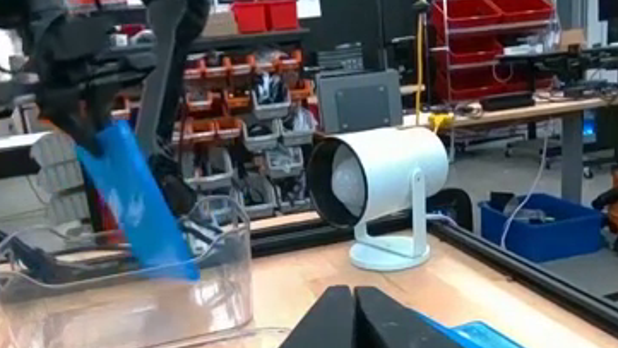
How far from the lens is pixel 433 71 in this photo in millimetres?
3459

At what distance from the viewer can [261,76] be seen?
219.3cm

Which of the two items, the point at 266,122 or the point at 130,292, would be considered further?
the point at 266,122

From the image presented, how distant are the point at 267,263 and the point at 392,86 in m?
1.684

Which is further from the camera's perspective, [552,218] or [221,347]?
[552,218]

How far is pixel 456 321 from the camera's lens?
504 millimetres

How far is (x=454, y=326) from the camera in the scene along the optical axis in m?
0.497

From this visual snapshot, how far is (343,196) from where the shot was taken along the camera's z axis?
0.651 metres

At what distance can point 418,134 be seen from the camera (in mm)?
666

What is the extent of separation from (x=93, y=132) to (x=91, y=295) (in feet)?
0.565

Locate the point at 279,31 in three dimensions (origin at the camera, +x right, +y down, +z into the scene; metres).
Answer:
(-0.115, -0.546, 2.185)

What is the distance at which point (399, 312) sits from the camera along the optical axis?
9.1 cm

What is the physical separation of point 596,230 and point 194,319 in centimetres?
244.0

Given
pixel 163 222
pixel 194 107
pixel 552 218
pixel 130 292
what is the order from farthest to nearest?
pixel 552 218 > pixel 194 107 > pixel 163 222 > pixel 130 292

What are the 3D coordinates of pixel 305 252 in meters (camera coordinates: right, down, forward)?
(-0.005, 0.105, 0.729)

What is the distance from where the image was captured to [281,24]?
2212mm

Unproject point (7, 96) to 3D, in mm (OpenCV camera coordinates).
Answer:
(-301, -76, 551)

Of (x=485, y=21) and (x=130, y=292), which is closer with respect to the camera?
(x=130, y=292)

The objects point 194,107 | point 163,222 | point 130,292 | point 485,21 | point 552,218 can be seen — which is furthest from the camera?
point 485,21

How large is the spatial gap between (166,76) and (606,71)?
132.00 inches

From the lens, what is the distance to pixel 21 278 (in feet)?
1.572

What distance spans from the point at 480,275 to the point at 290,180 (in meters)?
1.710

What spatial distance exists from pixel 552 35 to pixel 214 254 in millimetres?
3527
